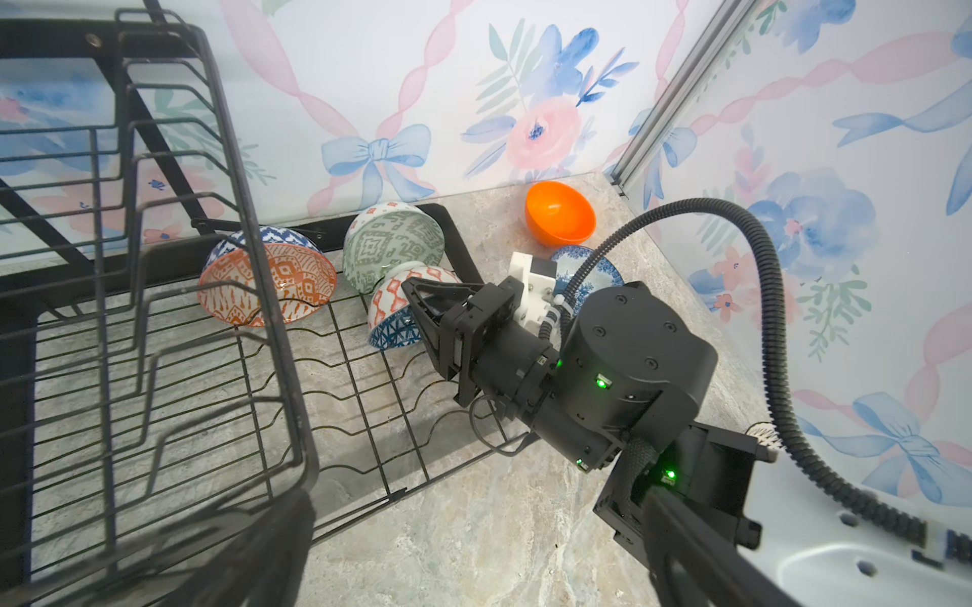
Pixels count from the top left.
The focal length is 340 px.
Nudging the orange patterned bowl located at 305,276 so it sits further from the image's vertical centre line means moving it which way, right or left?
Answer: Left.
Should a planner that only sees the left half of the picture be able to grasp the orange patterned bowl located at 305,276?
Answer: Yes.
